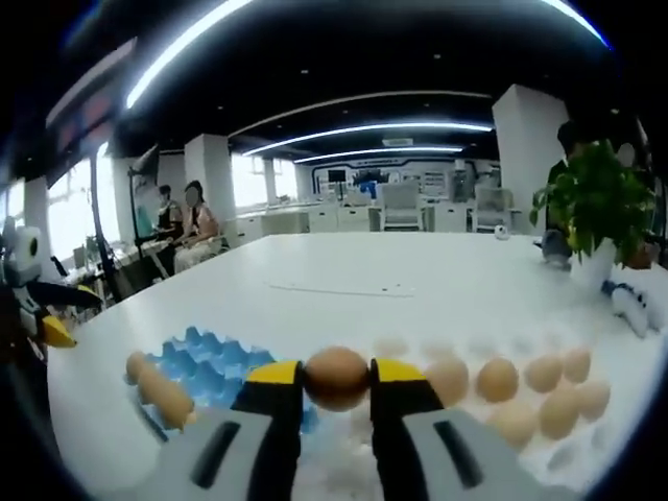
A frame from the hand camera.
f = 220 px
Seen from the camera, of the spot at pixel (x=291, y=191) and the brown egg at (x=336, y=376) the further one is the spot at pixel (x=291, y=191).
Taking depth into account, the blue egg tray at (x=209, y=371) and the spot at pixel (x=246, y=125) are 4.772m apart.
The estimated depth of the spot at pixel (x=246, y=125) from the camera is 3.617m.
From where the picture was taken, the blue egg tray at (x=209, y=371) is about 0.180m away.
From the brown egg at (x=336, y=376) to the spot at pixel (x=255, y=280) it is 0.469m.
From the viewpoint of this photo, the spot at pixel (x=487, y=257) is 0.518m away.
